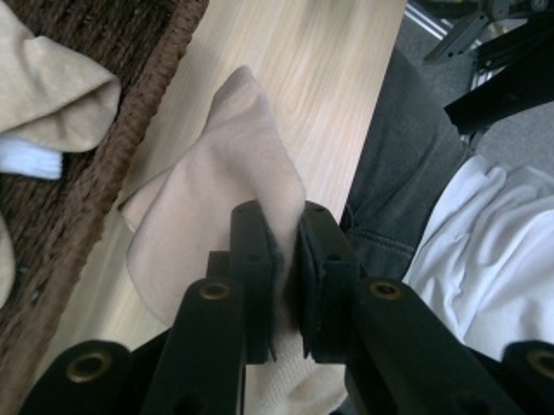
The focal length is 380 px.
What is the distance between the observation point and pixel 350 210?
429 millimetres

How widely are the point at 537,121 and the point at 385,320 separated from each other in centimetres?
180.0

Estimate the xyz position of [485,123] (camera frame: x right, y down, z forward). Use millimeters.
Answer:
(291, -118, 555)

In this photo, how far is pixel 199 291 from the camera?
70 millimetres

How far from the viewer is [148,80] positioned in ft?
0.446

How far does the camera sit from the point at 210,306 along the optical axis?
0.215ft

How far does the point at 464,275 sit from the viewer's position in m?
0.364

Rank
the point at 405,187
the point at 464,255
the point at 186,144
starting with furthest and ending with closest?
the point at 405,187
the point at 464,255
the point at 186,144

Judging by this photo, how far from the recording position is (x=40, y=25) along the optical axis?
0.207 meters

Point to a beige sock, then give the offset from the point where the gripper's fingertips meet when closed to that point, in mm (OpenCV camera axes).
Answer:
(212, 185), offset (-21, -15, 15)

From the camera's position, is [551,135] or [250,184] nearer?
[250,184]

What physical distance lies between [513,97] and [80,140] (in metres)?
0.518

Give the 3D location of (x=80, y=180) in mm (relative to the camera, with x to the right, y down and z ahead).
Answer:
(-105, -14, 191)

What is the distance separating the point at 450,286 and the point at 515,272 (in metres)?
0.053

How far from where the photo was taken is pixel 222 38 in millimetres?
269

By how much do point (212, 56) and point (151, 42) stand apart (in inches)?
1.76

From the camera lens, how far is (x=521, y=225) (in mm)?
360

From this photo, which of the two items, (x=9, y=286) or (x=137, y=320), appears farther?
(x=137, y=320)
